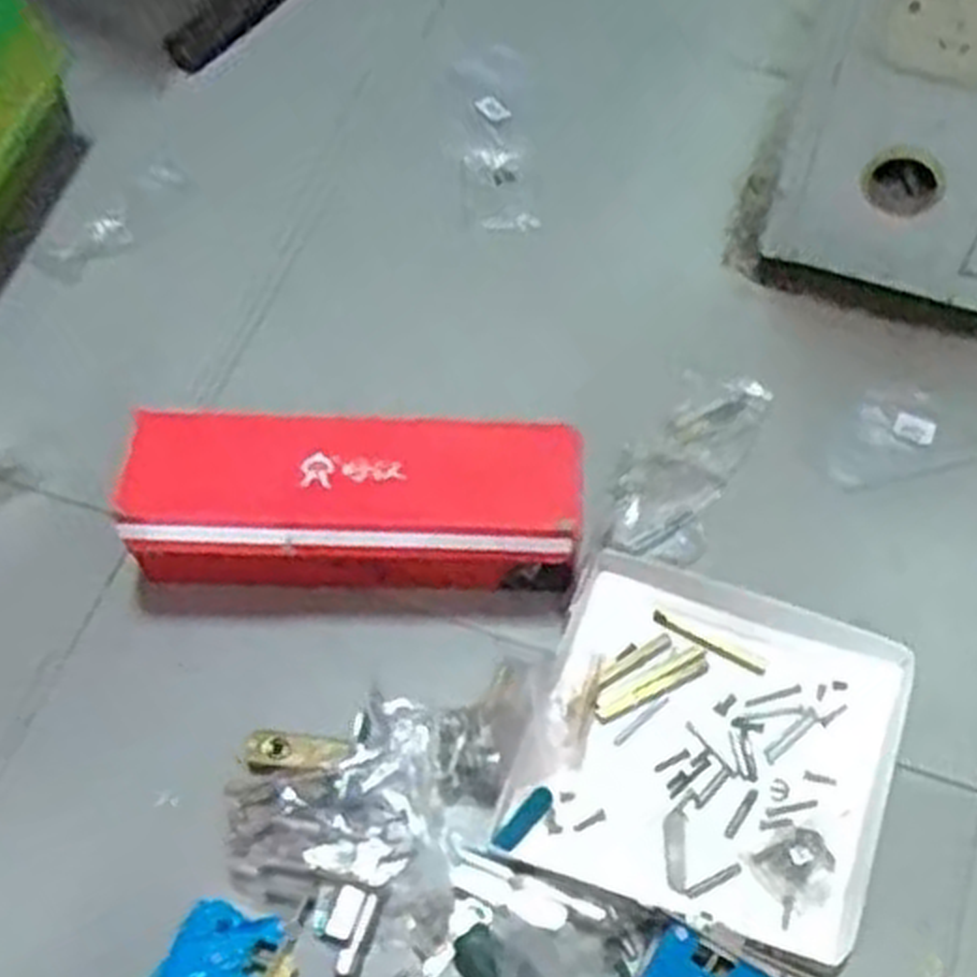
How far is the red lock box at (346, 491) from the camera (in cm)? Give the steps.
Edges: (110, 500), (584, 511)
Physical size ~ 31.0 cm
Size in pixels = sqrt((584 - 110)**2 + (511 - 500)**2) = 474 px
Focal length ~ 1200 px
Depth = focal length * physical size / size in pixels = 1200 * 31.0 / 474 = 78.5 cm
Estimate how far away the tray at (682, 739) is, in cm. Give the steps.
Edges: (527, 725), (877, 851)
Physical size ~ 23.9 cm
Size in pixels = sqrt((877 - 527)**2 + (851 - 725)**2) = 372 px
Depth = focal length * physical size / size in pixels = 1200 * 23.9 / 372 = 77.1 cm
